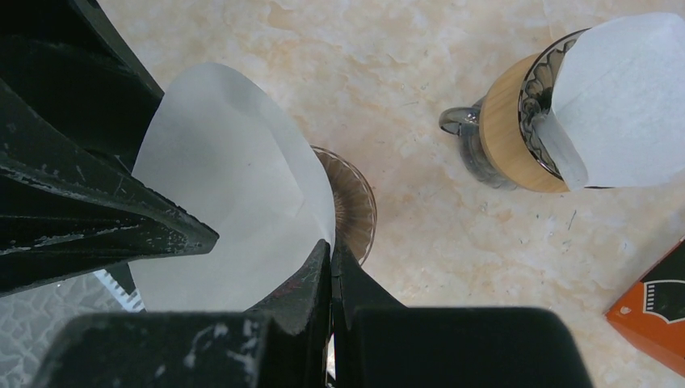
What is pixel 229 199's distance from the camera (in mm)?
166

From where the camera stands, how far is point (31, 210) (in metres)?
0.094

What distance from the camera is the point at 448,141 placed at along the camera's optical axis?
402mm

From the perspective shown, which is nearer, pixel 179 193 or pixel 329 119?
pixel 179 193

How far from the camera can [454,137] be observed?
40.2 cm

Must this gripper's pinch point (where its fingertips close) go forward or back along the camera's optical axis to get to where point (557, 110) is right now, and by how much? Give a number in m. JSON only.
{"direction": "forward", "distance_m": 0.063}

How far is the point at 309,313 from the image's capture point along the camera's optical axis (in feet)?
0.240

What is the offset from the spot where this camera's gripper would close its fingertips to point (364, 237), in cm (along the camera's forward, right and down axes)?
(11.8, 2.1, 1.1)

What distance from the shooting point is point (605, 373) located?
0.398 m

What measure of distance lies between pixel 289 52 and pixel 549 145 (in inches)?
11.84

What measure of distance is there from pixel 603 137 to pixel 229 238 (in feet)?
0.900

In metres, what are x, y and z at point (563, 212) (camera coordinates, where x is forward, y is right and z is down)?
(0.396, 0.252, 0.019)

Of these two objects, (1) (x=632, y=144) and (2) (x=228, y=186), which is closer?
(2) (x=228, y=186)

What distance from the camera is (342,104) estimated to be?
40.8cm

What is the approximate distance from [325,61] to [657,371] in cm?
52.1

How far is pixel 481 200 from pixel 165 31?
42.8 centimetres

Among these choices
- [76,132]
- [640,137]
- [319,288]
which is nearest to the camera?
[319,288]

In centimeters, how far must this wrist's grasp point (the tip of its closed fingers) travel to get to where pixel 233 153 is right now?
6.2

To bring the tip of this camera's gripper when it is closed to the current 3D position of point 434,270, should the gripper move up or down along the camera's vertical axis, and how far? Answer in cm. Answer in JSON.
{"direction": "down", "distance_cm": 6.6}

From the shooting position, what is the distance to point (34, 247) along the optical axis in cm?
10.0

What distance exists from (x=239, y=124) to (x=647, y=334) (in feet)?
1.399

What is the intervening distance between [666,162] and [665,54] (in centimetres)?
7.1

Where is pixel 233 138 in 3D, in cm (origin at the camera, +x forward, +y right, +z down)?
(15.6, -4.9, -2.6)

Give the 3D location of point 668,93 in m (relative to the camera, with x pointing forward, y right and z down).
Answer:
(0.230, 0.217, -0.068)

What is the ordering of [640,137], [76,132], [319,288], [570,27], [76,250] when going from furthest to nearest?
[570,27] → [640,137] → [76,132] → [76,250] → [319,288]

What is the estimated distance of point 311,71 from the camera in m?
0.410
